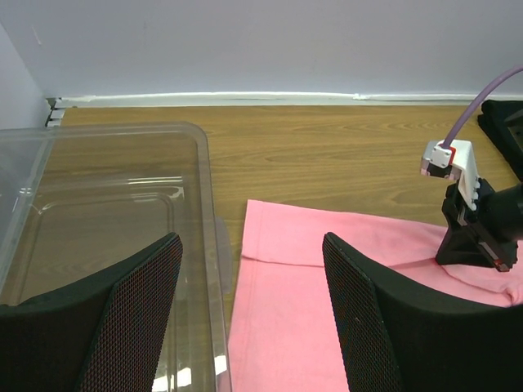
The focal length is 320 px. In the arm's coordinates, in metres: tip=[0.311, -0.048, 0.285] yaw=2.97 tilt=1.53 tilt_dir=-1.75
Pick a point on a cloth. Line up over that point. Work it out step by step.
Cloth: at (283, 345)
Where the gripper would land: (239, 356)
Gap right in the picture ≈ 0.052 m
Gap up in the picture ≈ 0.013 m
Picture right, in the arm's axes = (cos(yaw), sin(yaw)) = (cos(2.97), sin(2.97)) = (-0.985, 0.171)
Picture up, in the arm's axes = (-sin(yaw), cos(yaw)) = (-0.171, -0.985)
Move = gap right × picture right + gap up × picture up = 0.052 × (-0.985, 0.171) + 0.013 × (-0.171, -0.985) = (-0.053, -0.004) m
Goal = tip + move = (0.311, -0.048) + (-0.053, -0.004) = (0.258, -0.052) m
Length of the move = √((-0.053)² + (-0.004)²) = 0.053 m
Lined up already (within 0.02 m)? 0.053 ≥ 0.02, so no
